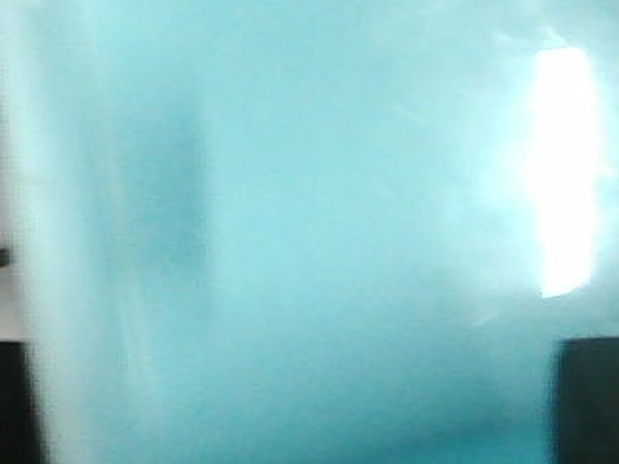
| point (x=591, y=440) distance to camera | 9.4 centimeters |
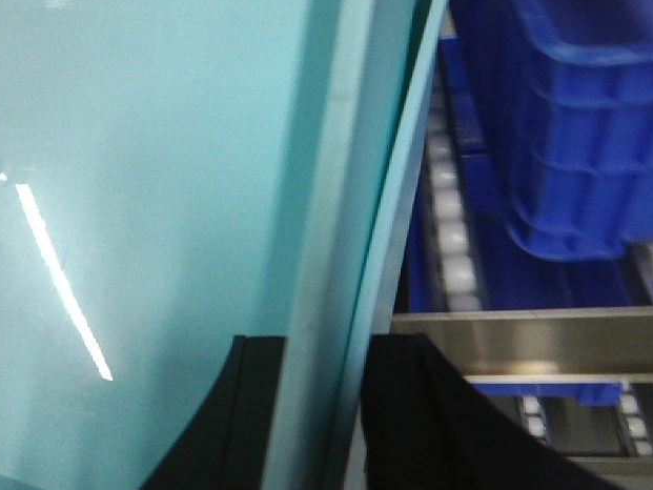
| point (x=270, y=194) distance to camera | 19.0 centimeters |
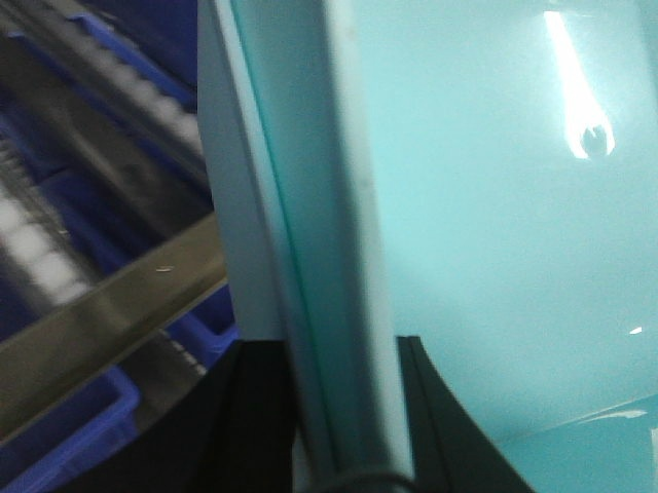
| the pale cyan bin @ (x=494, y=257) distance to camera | 19.7 centimeters |
